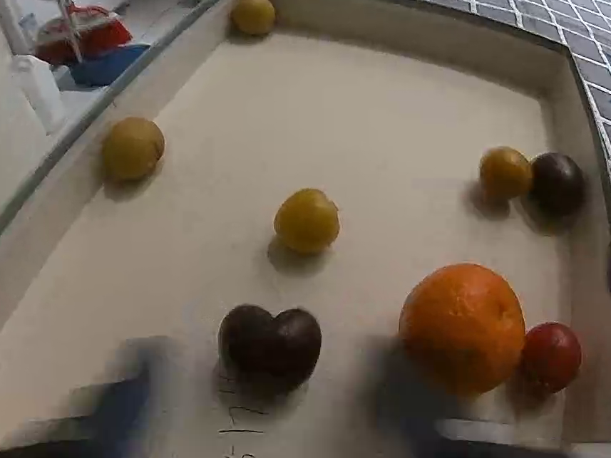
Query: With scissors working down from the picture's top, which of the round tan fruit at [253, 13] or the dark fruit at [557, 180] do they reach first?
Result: the round tan fruit
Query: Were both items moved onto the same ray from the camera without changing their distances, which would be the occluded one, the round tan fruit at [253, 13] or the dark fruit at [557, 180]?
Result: the round tan fruit
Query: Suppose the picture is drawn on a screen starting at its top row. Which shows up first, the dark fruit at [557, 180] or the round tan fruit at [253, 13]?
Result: the round tan fruit
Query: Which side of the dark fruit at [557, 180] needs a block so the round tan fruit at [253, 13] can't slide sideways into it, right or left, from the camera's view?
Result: left
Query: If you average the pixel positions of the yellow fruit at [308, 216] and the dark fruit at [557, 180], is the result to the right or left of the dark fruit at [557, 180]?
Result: left
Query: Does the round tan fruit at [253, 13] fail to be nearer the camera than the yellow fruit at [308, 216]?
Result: yes
